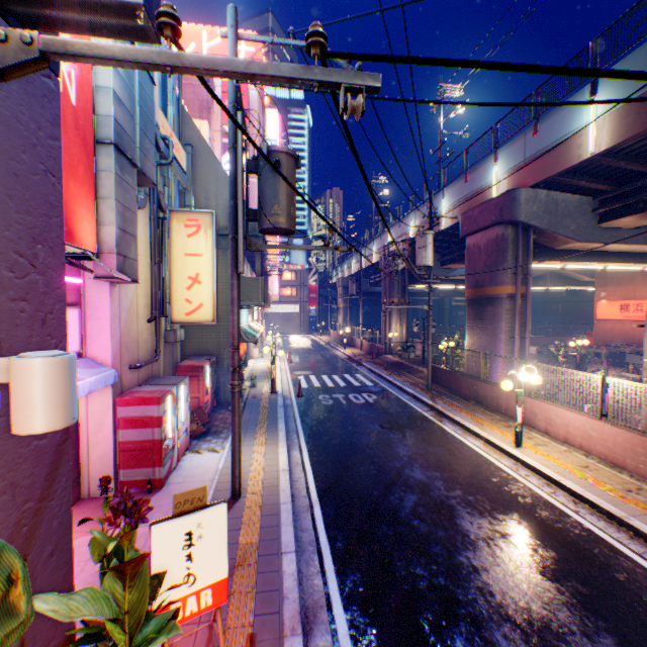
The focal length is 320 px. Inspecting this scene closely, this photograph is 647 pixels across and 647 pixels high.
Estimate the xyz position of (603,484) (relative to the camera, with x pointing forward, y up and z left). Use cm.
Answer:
(735, -366, -635)

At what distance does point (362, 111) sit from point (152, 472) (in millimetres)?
7910

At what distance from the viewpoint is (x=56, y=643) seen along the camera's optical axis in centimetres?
235

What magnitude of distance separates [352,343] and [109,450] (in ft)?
102

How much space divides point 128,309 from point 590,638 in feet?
31.9

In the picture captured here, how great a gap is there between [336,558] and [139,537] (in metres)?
3.44

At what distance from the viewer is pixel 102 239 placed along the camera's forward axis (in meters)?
6.03

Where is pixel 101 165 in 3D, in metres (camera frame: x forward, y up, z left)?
(5.98, 2.92, 4.10)

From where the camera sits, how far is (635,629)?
423 cm

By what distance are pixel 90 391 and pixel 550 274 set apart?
3731 centimetres

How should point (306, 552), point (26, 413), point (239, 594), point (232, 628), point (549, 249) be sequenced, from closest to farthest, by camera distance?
point (26, 413), point (232, 628), point (239, 594), point (306, 552), point (549, 249)

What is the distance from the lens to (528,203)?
13977 mm

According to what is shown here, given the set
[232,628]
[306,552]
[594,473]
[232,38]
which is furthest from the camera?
[594,473]

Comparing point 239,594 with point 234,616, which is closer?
point 234,616

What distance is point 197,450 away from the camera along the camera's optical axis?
9172 millimetres

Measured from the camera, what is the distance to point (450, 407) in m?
13.2

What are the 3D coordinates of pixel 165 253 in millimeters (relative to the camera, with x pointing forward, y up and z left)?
(10133, 2201, 4956)

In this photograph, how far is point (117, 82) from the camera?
613cm

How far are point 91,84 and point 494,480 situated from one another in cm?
1175

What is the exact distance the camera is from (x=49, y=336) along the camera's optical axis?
2.29 metres

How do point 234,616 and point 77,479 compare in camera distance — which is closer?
point 234,616

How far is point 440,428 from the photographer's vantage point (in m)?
11.5

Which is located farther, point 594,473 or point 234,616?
point 594,473
